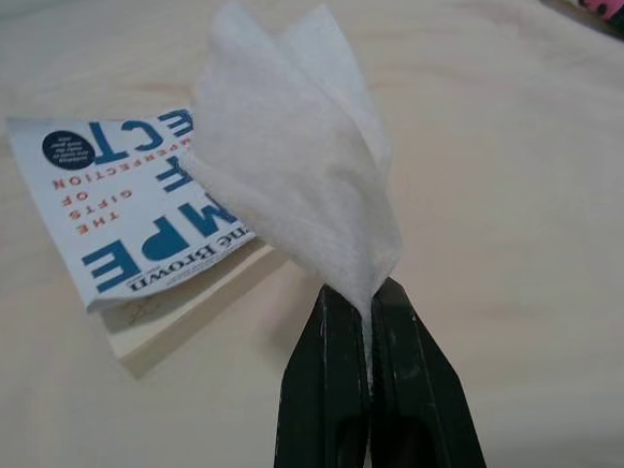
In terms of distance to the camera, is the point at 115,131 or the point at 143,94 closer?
the point at 115,131

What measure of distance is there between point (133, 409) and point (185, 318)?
2.01 inches

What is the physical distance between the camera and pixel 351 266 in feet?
0.292

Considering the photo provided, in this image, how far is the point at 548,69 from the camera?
0.323 metres

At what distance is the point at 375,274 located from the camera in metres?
0.092

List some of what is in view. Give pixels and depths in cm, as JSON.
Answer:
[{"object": "white tissue", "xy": [293, 158], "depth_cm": 9.9}]

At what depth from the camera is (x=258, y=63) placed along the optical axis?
0.108 metres

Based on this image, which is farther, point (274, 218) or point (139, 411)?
point (139, 411)

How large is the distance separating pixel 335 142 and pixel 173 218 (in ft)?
0.668

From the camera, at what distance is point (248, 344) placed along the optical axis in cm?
23.2

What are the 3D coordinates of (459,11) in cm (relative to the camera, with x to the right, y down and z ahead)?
(14.4, -21.8, 42.0)

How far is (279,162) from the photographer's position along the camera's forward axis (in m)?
0.100

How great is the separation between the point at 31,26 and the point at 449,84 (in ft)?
2.688

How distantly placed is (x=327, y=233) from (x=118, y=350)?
0.184 meters

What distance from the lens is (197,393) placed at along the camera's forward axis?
22.1cm

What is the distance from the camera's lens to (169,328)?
236mm

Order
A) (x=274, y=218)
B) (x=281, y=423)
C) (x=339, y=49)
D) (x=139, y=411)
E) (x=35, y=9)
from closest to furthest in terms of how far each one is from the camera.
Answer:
(x=281, y=423)
(x=274, y=218)
(x=339, y=49)
(x=139, y=411)
(x=35, y=9)

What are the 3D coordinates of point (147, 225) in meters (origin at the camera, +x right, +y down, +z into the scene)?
(-0.104, -0.005, 0.276)
